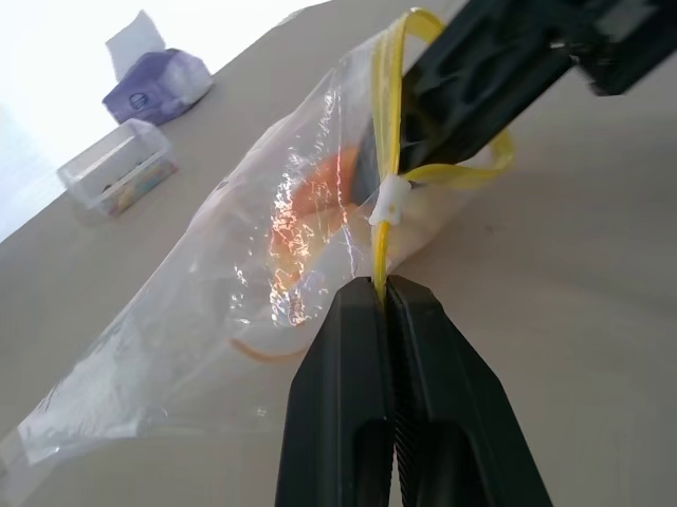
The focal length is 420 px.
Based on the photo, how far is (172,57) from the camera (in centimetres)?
57.4

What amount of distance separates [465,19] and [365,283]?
0.255 feet

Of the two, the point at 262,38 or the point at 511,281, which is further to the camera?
the point at 262,38

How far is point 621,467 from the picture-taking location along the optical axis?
10.6 cm

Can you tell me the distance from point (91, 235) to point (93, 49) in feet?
1.586

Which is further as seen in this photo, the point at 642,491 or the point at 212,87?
the point at 212,87

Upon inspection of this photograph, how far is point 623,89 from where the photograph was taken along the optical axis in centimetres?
10.8

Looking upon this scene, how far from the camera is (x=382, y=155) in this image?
0.356ft

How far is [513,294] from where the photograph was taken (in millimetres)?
157

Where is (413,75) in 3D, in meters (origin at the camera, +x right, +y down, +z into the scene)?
(0.022, -0.053, 0.122)

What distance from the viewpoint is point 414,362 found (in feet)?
0.222

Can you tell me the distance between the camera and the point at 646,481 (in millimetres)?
102

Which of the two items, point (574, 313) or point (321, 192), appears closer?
point (574, 313)

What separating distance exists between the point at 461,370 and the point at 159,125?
638 millimetres

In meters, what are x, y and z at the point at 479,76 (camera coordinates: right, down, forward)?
(0.039, -0.050, 0.114)

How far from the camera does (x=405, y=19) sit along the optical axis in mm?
119

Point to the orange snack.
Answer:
(309, 218)

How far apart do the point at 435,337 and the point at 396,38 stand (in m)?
0.084
